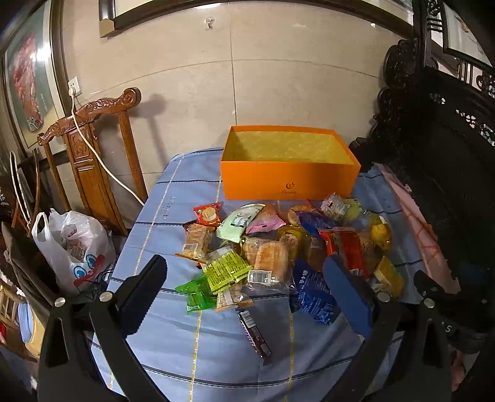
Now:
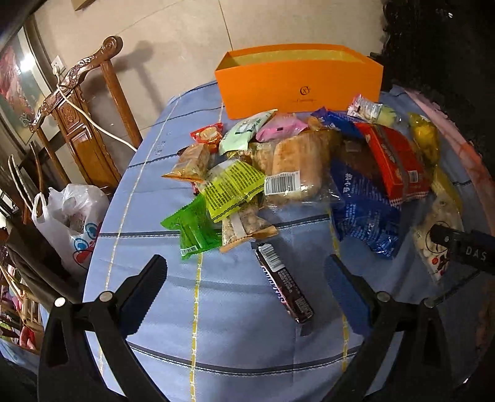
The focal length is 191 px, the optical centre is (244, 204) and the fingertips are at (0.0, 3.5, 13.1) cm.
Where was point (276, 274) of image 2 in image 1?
[250, 329]
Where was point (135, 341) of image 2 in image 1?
[147, 364]
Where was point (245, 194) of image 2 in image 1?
[234, 277]
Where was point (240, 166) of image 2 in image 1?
[233, 256]
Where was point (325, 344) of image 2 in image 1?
[278, 372]
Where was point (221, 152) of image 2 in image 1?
[218, 236]
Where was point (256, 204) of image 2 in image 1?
[241, 283]
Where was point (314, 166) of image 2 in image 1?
[282, 268]
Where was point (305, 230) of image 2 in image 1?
[271, 302]
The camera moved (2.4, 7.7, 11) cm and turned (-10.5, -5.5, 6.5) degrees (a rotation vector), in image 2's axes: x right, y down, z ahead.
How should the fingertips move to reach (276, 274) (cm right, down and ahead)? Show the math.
Same point in image 1: (250, 329)
Lens distortion: too large to triangulate
Depth ≈ 17.6 cm
Right of the camera ≈ 3.1 cm
Down from the camera ≈ 6.8 cm
Offset = (right, down, depth) - fingertips = (3.1, 6.8, 17.6) - (0.0, 3.5, 13.1) = (3.1, 3.3, 4.5) cm
Would the fingertips close on that exact spot? no
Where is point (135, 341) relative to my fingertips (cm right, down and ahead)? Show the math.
Same point in image 1: (147, 364)
Lens distortion: noticeable, but triangulation still works here
With the camera's turn undone = (147, 364) rotated by (10.5, 5.5, -6.5) degrees = (193, 315)
Disparity in x = 193 - 135 = 58 px
Pixels from centre = 193 - 244 = -51 px
Depth = (focal length × move right - pixels from centre × move ahead) / disparity = (191 × 2.4 - (-51) × 11) / 58 = (458.4 - (-561)) / 58 = 1019.4 / 58 = 17.6 cm
Right of the camera ≈ -14.8 cm
Down from the camera ≈ 18.6 cm
Offset = (right, down, depth) - fingertips = (-14.8, 18.6, 17.6) - (0.0, 3.5, 13.1) = (-14.8, 15.1, 4.5) cm
Would the fingertips close on that exact spot? no
